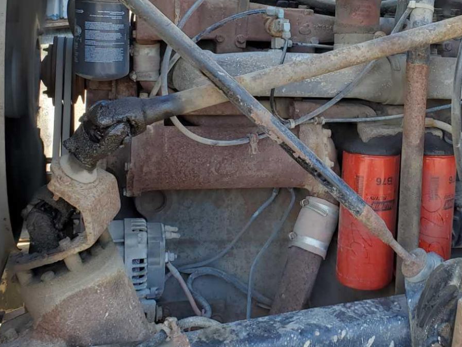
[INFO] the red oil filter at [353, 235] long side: 0.3 m
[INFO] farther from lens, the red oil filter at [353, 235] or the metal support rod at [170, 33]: The red oil filter
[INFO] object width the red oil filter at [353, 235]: 0.1 m
